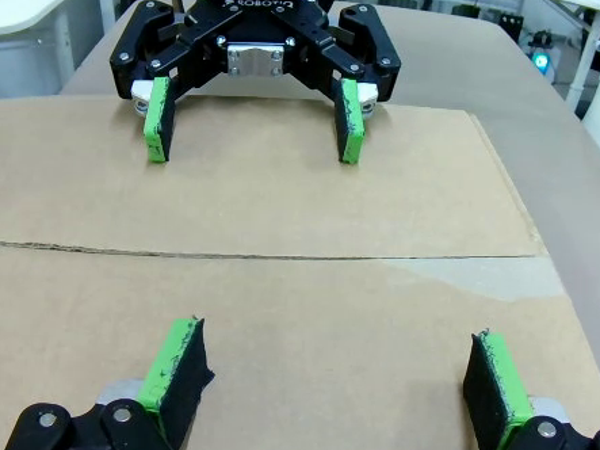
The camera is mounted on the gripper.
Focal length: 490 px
Of the surface at (201, 437) and the cardboard near (275, 278), which is a longer way from the camera?
=> cardboard near (275, 278)
Distance from camera: which is greater, the surface at (106, 362) or the surface at (148, 381)?
=> surface at (106, 362)
depth of the surface at (522, 260) relative to the surface at (450, 365), how much more
Report lengths in inches. Round it. Leave out the unit.
=> 2
please estimate depth for the surface at (16, 194)
Report lengths in inches. Round it. Leave out the unit.
=> 8
depth of the surface at (190, 270)
Report lengths in inches. Round it. Leave out the unit.
=> 7
